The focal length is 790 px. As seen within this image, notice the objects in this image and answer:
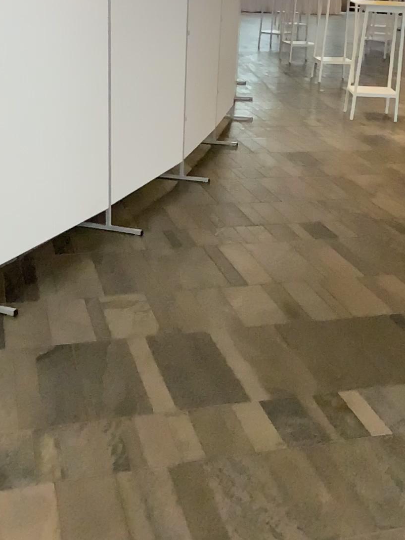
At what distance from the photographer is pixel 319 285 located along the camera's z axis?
4.01m

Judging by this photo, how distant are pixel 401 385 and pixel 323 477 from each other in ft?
2.36

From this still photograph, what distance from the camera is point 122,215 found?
16.1 feet

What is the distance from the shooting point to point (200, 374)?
3131mm

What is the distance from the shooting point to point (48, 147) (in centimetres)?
394

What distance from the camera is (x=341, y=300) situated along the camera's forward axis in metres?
3.85

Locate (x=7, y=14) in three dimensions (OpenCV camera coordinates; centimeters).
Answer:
(-84, -111, 342)

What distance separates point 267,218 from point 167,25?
4.50 ft

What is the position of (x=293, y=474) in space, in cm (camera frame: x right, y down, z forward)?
(29, 65, 255)

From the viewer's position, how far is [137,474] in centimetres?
253

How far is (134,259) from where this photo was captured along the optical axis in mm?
4250

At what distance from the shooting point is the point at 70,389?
9.85 feet

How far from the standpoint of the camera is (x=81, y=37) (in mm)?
4027

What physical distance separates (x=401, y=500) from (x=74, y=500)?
3.25ft

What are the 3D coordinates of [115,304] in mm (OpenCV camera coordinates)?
(-406, 157, 3727)
